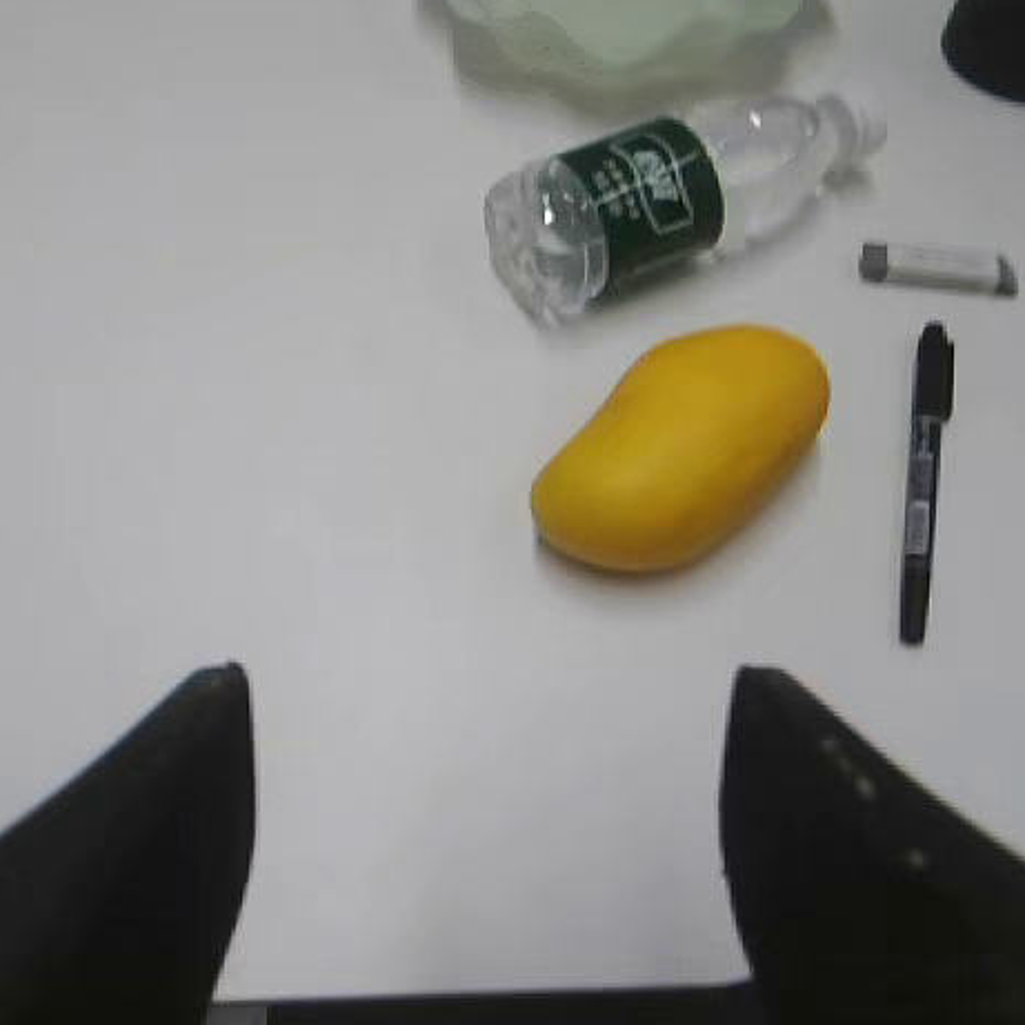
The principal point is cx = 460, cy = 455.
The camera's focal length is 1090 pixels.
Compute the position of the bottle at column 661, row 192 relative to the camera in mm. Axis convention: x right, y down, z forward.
(76, -99, 415)
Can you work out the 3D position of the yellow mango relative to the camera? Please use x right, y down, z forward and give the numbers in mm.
(84, -13, 359)
